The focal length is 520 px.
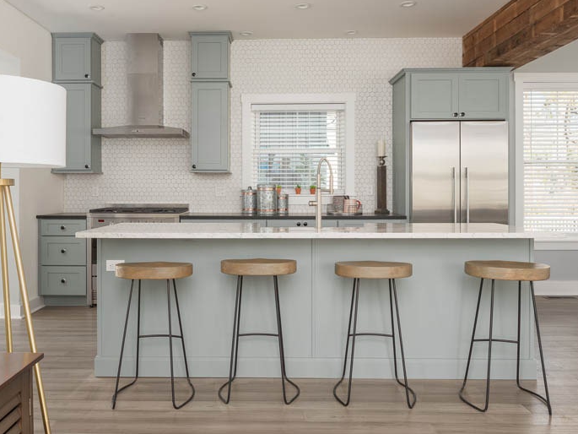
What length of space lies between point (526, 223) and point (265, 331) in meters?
4.29

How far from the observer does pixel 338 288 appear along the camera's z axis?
3.42 metres

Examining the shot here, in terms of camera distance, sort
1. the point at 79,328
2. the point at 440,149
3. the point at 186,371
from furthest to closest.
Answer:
the point at 440,149, the point at 79,328, the point at 186,371

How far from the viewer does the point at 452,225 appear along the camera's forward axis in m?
3.69

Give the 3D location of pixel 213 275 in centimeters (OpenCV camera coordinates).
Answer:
(-50, 38, 337)

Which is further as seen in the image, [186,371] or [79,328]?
[79,328]

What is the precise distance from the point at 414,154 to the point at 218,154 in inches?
82.0

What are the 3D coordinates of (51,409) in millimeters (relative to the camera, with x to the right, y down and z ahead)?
(-1302, 1051, 2786)

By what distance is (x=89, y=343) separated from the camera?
13.3 ft

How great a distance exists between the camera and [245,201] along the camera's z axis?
5780 millimetres

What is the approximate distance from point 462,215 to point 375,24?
7.20ft

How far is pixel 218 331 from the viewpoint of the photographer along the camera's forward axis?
337 cm

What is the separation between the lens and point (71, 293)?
5.34 m

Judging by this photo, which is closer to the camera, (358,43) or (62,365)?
(62,365)

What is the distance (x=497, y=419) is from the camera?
284cm

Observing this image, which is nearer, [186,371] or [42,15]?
[186,371]

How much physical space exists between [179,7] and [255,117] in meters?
1.58

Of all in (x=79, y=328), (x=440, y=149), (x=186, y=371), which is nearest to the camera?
(x=186, y=371)

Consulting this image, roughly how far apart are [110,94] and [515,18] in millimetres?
4298

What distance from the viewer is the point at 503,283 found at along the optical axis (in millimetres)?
3499

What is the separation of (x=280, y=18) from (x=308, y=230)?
9.40ft

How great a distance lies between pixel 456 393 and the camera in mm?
3197

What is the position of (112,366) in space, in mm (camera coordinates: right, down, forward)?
(-1144, 965, 3322)
